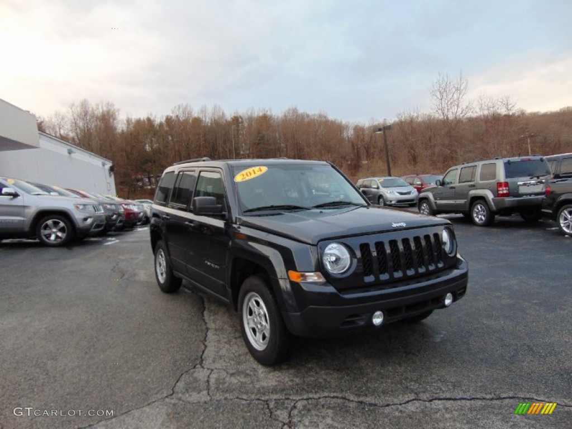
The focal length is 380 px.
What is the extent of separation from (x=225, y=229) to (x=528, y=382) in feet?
9.09

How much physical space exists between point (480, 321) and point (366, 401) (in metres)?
2.05

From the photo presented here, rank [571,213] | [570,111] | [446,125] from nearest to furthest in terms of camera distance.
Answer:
[571,213] → [446,125] → [570,111]

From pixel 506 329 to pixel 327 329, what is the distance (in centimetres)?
221

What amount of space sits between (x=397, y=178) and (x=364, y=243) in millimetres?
18893

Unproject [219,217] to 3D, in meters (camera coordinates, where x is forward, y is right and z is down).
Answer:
(3.81, -0.67, 0.03)

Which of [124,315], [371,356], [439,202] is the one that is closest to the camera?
[371,356]

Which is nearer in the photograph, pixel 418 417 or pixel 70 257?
pixel 418 417

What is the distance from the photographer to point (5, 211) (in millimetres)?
9359

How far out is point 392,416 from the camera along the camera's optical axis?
97.2 inches

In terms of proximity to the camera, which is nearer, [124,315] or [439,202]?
[124,315]

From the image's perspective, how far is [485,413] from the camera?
247 centimetres

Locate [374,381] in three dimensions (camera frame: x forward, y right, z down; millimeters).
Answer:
(2908, 684, 1288)

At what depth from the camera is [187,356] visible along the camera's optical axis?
3465 mm

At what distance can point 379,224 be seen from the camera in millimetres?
3070

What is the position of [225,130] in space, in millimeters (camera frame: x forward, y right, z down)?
(61625, -9917, -13665)

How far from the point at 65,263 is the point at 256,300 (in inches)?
247

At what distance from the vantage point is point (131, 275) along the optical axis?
6.78m

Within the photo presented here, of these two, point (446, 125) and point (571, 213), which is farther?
point (446, 125)

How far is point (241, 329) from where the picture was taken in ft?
11.6

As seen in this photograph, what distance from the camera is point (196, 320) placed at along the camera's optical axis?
14.4 ft

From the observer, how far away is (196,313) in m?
4.64

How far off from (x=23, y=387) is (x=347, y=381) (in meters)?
2.56
